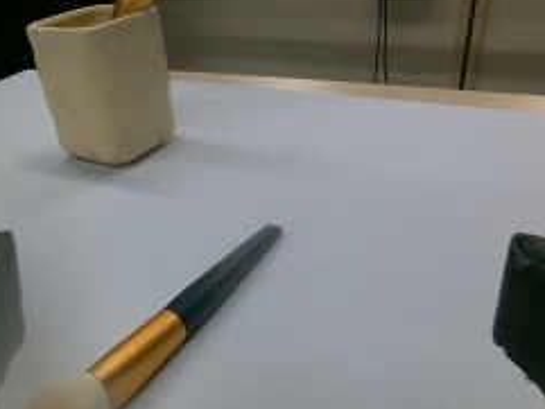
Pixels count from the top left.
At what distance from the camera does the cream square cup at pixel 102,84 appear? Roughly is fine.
~34 cm.
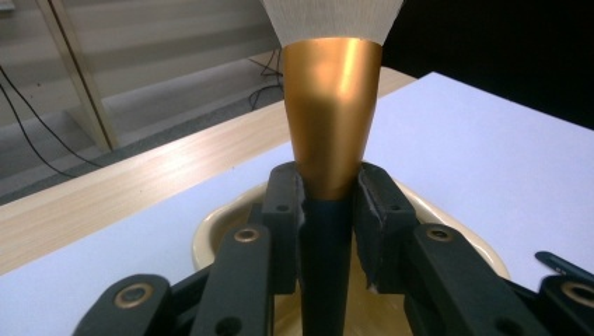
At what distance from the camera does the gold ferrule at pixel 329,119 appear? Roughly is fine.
~8 cm.
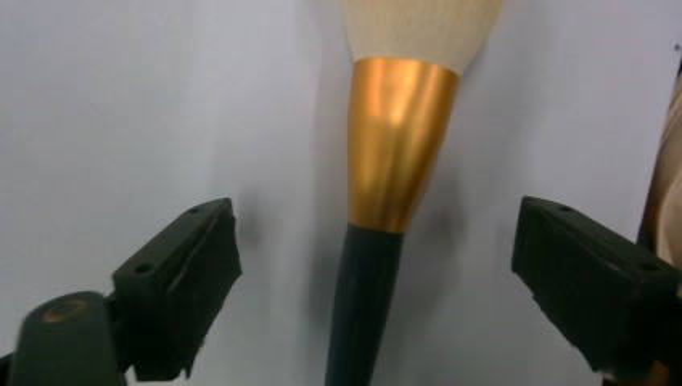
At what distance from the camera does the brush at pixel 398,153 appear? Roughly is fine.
~9 cm.
